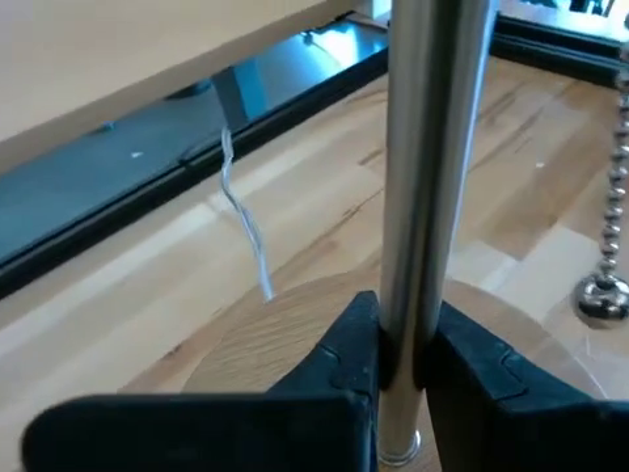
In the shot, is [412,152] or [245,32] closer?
[412,152]

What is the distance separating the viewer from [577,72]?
48.2 centimetres

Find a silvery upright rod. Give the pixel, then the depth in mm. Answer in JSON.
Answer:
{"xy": [433, 157], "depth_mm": 59}

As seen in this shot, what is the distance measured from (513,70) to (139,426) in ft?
1.96

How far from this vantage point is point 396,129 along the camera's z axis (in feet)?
0.20

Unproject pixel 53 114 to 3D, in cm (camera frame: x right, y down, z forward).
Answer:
(-24.6, -11.4, 42.1)

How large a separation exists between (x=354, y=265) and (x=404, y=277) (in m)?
0.26

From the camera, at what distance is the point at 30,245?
14.53 inches

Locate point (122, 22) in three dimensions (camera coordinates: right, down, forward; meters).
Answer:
(-0.257, -0.286, 0.592)

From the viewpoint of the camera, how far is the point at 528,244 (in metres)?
0.32

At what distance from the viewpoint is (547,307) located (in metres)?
0.28

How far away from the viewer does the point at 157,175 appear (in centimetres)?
42.2

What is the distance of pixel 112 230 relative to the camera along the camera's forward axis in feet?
1.29

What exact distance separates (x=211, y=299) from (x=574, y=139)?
0.37 meters

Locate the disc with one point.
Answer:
(283, 354)

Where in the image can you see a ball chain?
[616, 172]

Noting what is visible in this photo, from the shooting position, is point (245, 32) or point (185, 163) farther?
point (245, 32)

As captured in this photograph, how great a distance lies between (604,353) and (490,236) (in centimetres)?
11.5

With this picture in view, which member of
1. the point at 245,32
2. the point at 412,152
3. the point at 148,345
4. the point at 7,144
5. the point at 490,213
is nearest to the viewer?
the point at 412,152

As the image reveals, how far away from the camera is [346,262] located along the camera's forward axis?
329 millimetres
